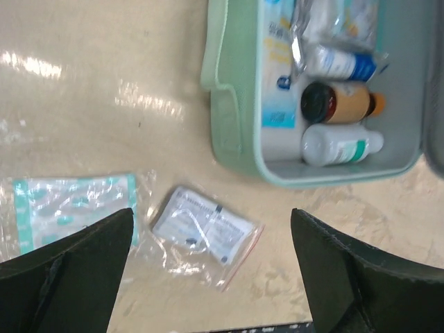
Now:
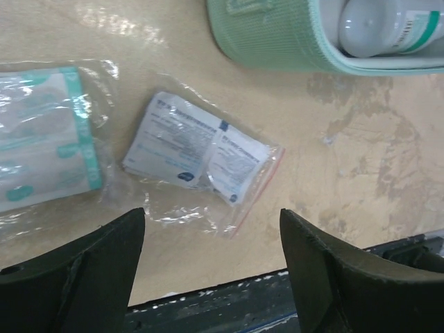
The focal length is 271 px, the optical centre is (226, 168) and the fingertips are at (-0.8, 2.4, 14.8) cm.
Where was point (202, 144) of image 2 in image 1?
[203, 220]
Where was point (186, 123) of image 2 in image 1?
[194, 206]
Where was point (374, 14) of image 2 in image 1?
[319, 141]
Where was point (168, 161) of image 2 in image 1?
[181, 230]
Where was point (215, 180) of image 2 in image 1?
[211, 244]
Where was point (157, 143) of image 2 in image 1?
[175, 219]
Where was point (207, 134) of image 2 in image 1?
[207, 214]
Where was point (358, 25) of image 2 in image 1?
[312, 145]
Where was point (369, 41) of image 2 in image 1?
[318, 157]
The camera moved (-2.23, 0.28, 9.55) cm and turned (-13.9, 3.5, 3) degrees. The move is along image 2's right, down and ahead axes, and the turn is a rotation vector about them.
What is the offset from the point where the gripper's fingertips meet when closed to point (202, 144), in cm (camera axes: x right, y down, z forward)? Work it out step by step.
Same point in image 1: (203, 220)
Lens distortion: small
With the camera's turn undone = (203, 220) rotated by (13.9, -3.5, -3) degrees = (188, 155)
Disparity in x = 188 − 202 = -14 px
Pixels from centre = 188 − 226 = -38 px
Depth = (focal length × move right − pixels from centre × move ahead) ÷ disparity = (271 × (-2.23) − (-38) × 9.55) ÷ (-14) = (-604.33 − (-362.9)) ÷ (-14) = -241.43 ÷ (-14) = 17.2 cm
Right of the camera = (x − centre x) × depth ÷ focal length = (202 − 226) × 17.2 ÷ 271 = -1.5 cm
Down from the camera = (y − centre y) × depth ÷ focal length = (144 − 168) × 17.2 ÷ 271 = -1.5 cm
From the fingertips = (right, down, depth) − fingertips = (-1.5, -1.5, 17.2) − (-0.8, 2.4, 14.8) = (-0.7, -3.9, 2.4) cm
If I closed now, would that point be between the fingertips? no
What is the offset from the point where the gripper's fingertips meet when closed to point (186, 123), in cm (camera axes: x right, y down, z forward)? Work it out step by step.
Same point in image 1: (194, 206)
Lens distortion: small
With the camera's turn undone = (194, 206) rotated by (13.9, -3.5, -3) degrees = (178, 142)
Disparity in y = 142 − 123 = 19 px
Pixels from centre = 142 − 168 = -26 px
Depth = (focal length × move down − pixels from centre × move ahead) ÷ disparity = (271 × 0.28 − (-26) × 9.55) ÷ 19 = (75.88 − (-248.3)) ÷ 19 = 324.18 ÷ 19 = 17.1 cm
Right of the camera = (x − centre x) × depth ÷ focal length = (186 − 226) × 17.1 ÷ 271 = -2.5 cm
Down from the camera = (y − centre y) × depth ÷ focal length = (123 − 168) × 17.1 ÷ 271 = -2.8 cm
From the fingertips = (right, down, depth) − fingertips = (-2.5, -2.8, 17.1) − (-0.8, 2.4, 14.8) = (-1.7, -5.2, 2.3) cm
If I closed now, would that point be between the fingertips? no
